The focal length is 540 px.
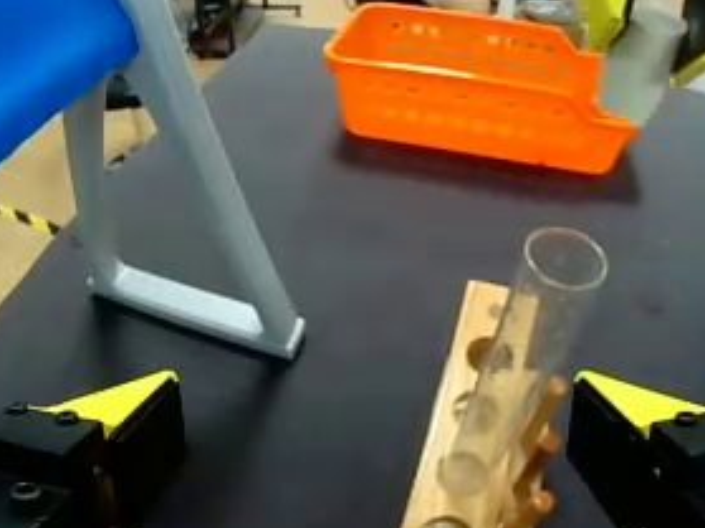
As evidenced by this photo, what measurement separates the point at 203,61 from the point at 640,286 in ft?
7.681

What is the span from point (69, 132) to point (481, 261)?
0.297m

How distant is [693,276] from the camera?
380 mm

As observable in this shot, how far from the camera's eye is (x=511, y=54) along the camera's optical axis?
0.532 m

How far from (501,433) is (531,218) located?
0.305 m

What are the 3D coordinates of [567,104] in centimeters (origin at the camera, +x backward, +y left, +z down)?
(-41.3, -18.2, -13.1)

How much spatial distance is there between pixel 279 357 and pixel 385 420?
0.080 metres

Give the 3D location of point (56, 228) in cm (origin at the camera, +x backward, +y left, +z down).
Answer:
(-156.0, 96.2, -8.5)

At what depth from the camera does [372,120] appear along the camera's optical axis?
491 millimetres

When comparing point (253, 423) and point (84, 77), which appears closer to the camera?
point (84, 77)

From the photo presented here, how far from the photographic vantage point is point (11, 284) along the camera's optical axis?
1.388 meters

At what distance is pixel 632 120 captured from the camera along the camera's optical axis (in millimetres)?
108

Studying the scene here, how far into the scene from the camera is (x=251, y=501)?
0.275 meters

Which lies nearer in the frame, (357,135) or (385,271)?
(385,271)

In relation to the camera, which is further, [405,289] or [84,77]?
[405,289]

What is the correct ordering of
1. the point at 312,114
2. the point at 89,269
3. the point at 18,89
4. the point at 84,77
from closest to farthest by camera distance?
the point at 18,89 → the point at 84,77 → the point at 89,269 → the point at 312,114

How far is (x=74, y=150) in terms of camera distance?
0.268 m

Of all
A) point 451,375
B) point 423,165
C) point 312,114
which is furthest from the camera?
point 312,114

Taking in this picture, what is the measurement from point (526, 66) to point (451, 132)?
148mm

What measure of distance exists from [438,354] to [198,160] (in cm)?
19.5

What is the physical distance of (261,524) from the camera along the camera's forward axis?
0.873 feet

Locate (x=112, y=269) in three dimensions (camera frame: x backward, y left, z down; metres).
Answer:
(-0.359, 0.172, 0.008)

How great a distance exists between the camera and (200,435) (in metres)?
0.303
